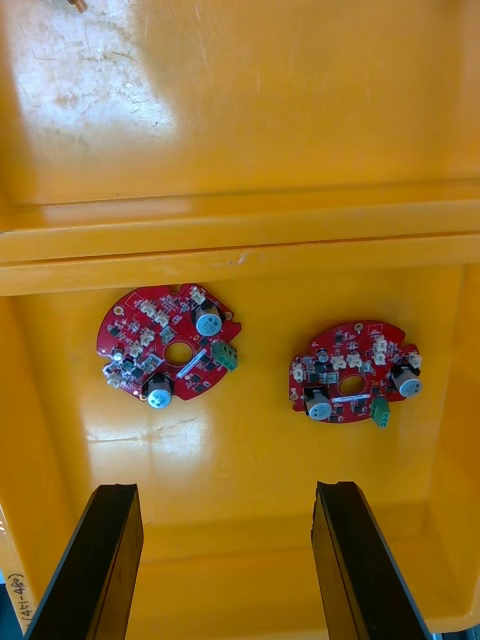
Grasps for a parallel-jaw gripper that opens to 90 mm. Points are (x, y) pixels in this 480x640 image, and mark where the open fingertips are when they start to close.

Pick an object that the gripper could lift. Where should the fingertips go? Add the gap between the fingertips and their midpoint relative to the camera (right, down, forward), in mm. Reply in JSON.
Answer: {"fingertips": [[303, 418], [325, 307]], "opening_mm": 89, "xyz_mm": [59, 39, 277]}

